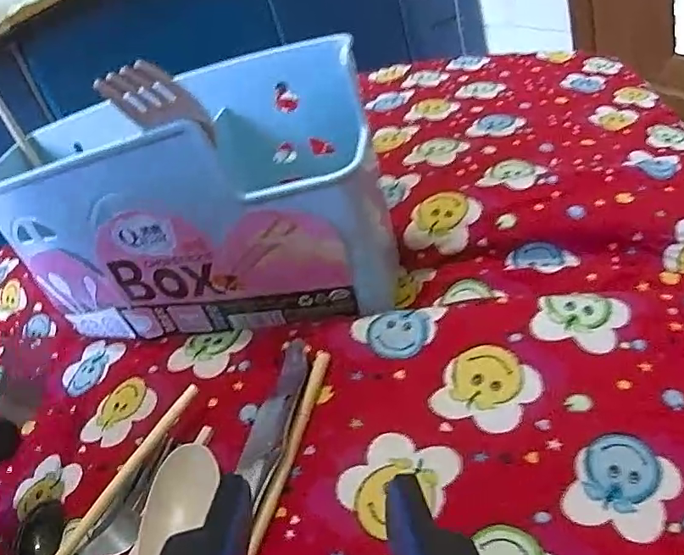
Out of the beige spoon seen at 178,499 and point 85,127, which one is the farther away?
Answer: point 85,127
Does point 73,305 lie farther from the camera than the smiley-flower tablecloth seen at 610,363? (yes/no)
Answer: yes
In this picture, how far from the camera is the pale stick seen at 8,122? Report lengths in cm. Say it as you would aloud.
Answer: twenty-four centimetres
How much distance lies between the dark spoon seen at 38,537 and the smiley-flower tablecloth seen at 610,363, point to point? Report lengths in cm. Say it as you would aloud.
Answer: twenty-four centimetres
what depth is the brownish plastic fork seen at 144,97 at
Report lengths in cm. Say it as you would aloud.
Answer: sixteen centimetres
How far into the scene is the box seen at 195,211, counting from the camera? Report lengths in cm. Say it as you would aloud.
Answer: twenty centimetres
